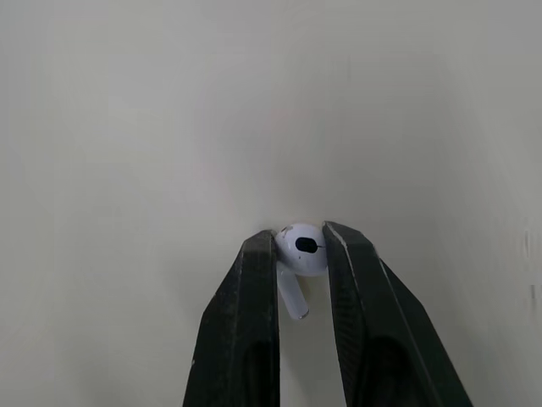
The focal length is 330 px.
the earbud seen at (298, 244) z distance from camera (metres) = 0.09
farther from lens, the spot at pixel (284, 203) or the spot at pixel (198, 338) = spot at pixel (284, 203)
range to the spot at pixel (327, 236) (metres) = 0.09
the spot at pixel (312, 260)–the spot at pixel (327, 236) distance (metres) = 0.01
